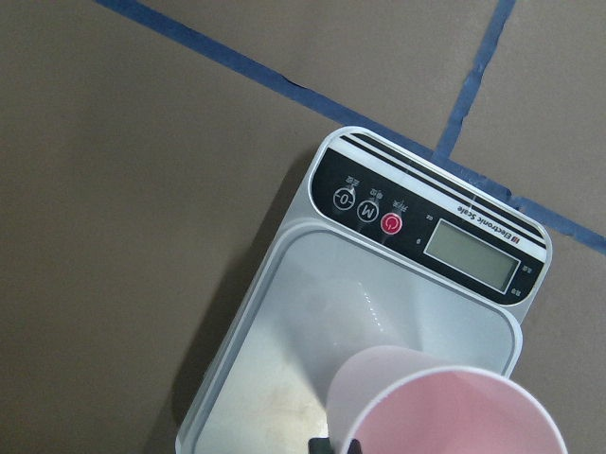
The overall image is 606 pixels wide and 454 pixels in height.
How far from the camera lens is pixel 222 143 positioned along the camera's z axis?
244 mm

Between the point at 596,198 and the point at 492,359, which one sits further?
the point at 596,198

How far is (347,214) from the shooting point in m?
0.233

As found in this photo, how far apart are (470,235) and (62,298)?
0.226m

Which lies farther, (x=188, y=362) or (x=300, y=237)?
(x=188, y=362)

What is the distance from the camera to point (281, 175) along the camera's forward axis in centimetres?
24.8

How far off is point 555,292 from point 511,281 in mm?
47

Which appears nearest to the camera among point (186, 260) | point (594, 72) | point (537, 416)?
point (537, 416)

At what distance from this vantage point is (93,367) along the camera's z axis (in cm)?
24.3

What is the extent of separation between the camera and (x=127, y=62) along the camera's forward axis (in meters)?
0.235

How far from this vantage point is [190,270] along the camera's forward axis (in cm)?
24.6

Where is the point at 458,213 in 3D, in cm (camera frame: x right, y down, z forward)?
(8.5, -0.9, 24.1)

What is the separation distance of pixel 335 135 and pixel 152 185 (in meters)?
0.103

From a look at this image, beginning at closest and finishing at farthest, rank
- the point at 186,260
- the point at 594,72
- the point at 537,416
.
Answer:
the point at 537,416 → the point at 186,260 → the point at 594,72

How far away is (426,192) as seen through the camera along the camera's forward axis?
238 mm

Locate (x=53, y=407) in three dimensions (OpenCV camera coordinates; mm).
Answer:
(-138, 99, 242)

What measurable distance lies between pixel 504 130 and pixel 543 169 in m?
0.035

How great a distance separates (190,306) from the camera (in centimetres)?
24.7

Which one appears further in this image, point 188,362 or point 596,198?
point 596,198

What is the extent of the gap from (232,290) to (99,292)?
0.072m

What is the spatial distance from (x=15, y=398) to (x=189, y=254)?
12.3cm

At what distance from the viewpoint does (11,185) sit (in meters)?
0.233

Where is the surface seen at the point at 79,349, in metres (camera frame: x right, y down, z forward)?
(-0.123, 0.067, 0.242)
